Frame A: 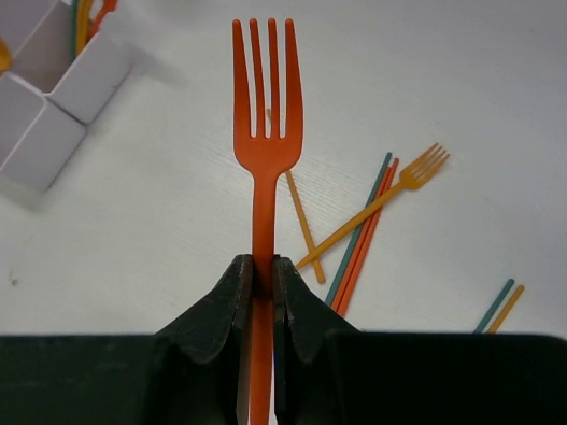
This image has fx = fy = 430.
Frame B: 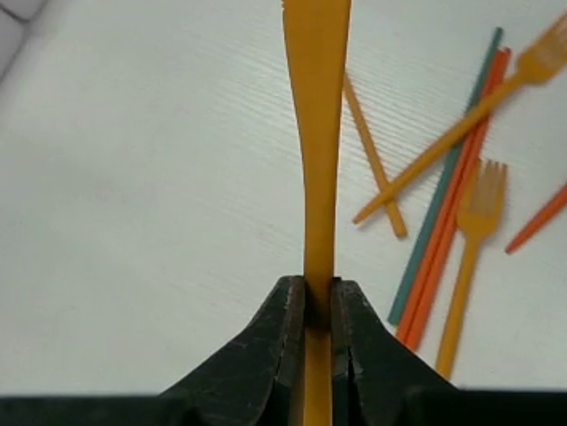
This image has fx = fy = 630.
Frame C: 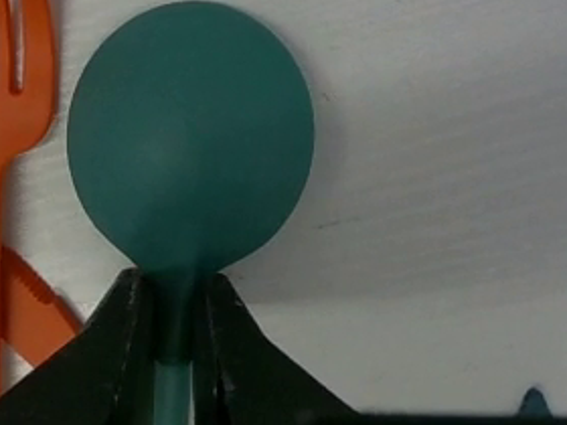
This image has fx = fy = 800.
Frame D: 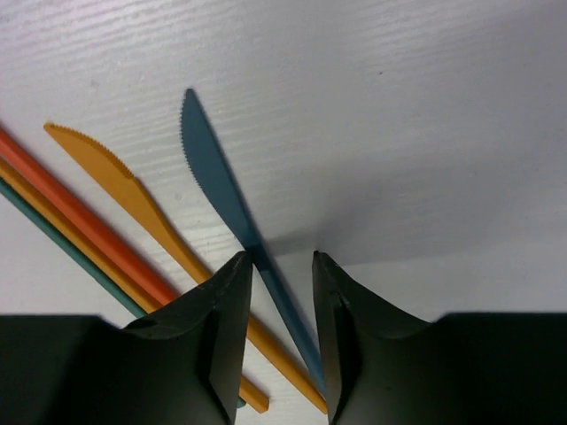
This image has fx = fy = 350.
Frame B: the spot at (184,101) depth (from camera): 42.6 cm
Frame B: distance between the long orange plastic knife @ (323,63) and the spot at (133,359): 31.9 cm
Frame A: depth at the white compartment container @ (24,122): 44.8 cm
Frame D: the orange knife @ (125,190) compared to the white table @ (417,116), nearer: the white table
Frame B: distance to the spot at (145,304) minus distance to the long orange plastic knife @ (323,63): 28.2 cm
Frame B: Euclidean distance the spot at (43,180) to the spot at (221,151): 13.3 cm
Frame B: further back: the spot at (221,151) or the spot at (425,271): the spot at (221,151)
